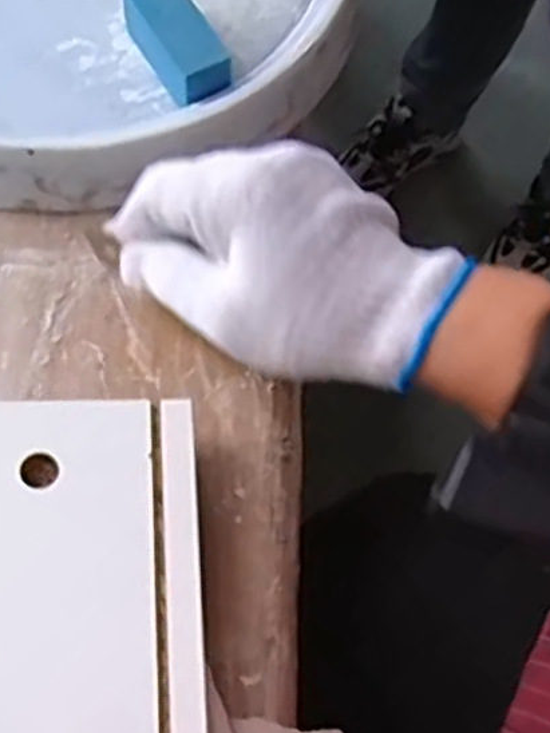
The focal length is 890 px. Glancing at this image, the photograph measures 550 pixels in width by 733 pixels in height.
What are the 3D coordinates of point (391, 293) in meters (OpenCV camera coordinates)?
(0.041, -0.026, 0.331)

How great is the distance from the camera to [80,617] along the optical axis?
12.60 inches

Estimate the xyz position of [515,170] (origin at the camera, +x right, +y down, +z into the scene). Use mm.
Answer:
(455, -370, 1793)

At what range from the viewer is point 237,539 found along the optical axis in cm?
35.4

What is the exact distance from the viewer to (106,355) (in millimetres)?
388

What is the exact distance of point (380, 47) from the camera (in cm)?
183.8

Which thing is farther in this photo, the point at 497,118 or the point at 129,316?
the point at 497,118

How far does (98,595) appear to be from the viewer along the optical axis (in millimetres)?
323

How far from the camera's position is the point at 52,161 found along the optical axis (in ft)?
1.304

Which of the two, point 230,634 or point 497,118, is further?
point 497,118

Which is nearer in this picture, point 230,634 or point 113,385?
point 230,634

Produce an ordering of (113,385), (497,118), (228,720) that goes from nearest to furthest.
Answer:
(228,720) < (113,385) < (497,118)

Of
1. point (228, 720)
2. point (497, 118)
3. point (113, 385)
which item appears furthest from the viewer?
point (497, 118)

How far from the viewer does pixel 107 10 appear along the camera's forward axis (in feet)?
1.490

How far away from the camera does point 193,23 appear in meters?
0.419

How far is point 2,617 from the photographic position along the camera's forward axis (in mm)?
311

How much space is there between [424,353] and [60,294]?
166 mm

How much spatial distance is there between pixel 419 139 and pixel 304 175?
47.18 inches

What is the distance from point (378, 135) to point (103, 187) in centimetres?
109.2

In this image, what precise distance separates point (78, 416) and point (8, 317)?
0.078 meters

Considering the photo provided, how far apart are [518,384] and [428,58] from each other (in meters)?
1.153

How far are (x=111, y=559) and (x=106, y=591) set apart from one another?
0.47 inches

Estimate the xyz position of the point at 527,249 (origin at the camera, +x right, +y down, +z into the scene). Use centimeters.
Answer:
(38.2, -17.5, 142.2)
